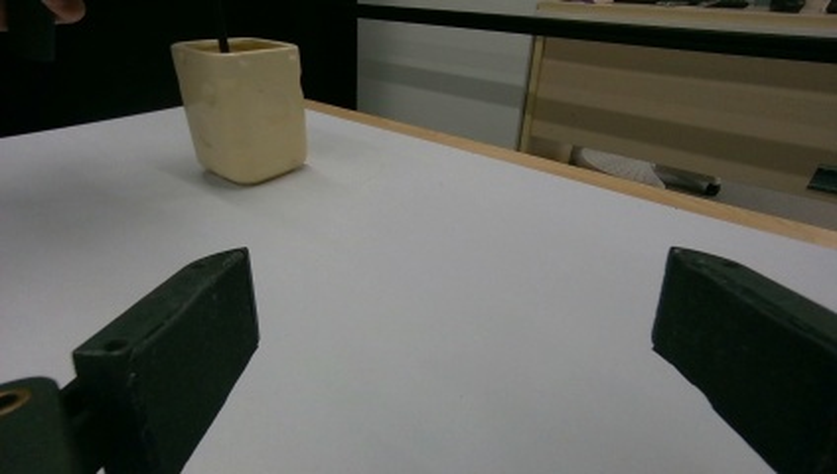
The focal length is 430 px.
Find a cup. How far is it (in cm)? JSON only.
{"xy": [239, 83], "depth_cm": 33.0}
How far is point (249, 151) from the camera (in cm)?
35.7
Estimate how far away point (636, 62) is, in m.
1.25
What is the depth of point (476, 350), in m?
0.21
